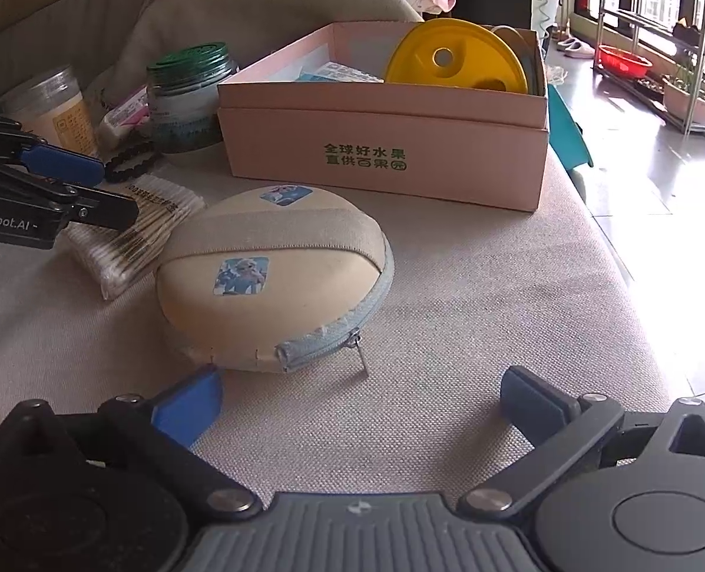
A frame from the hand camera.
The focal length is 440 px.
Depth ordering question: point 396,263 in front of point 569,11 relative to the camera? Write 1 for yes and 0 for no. 1
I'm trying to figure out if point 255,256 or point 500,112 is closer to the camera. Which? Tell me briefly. Closer: point 255,256
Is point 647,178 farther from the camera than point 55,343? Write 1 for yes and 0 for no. 1
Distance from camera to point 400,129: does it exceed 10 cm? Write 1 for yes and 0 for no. 1
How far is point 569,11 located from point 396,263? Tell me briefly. approx 349.1 cm
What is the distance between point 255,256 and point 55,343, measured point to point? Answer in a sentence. That's roughly 12.6 cm.
